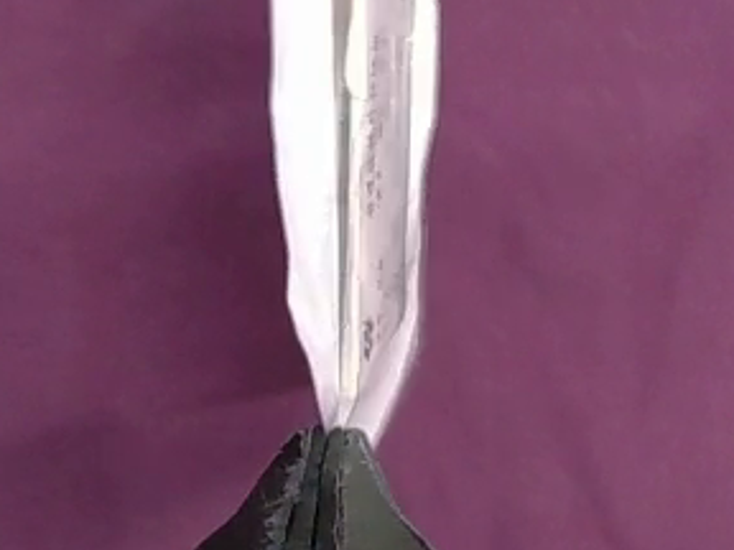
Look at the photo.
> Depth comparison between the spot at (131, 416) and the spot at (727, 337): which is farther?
The spot at (727, 337)
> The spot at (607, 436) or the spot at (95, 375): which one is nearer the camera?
The spot at (95, 375)
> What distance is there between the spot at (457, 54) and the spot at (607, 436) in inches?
About 3.4 inches
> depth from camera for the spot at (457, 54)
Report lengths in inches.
About 7.6 inches
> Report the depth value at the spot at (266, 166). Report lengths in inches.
About 7.3 inches
